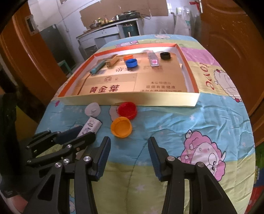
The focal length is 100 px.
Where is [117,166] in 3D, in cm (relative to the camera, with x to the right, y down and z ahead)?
(-1.7, 7.2, 12.1)

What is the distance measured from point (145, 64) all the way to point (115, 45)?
0.334 m

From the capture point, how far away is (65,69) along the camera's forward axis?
205.0cm

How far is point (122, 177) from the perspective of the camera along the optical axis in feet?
0.366

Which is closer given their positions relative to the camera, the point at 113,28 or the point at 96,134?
the point at 96,134

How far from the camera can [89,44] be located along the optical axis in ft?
4.897

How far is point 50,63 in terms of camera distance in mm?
241

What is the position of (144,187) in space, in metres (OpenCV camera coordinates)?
(0.017, 0.091, 0.098)

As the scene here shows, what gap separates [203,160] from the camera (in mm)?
96

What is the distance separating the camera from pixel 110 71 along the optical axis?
25.1cm

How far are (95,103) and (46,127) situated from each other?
0.543 feet

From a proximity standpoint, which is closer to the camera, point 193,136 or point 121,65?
point 193,136

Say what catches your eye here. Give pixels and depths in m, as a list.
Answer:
- shallow cardboard tray (132, 98): 0.159 m
- blue cap (131, 63): 0.227 m
- black cap (165, 56): 0.229 m
- orange cap (121, 127): 0.146 m
- red cap (127, 109): 0.163 m
- white cap (93, 109): 0.178 m

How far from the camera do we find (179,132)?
12.8 centimetres

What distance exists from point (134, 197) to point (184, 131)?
109mm

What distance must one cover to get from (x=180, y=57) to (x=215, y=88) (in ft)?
0.397

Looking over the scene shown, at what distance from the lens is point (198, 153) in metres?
0.104

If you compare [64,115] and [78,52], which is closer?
[64,115]
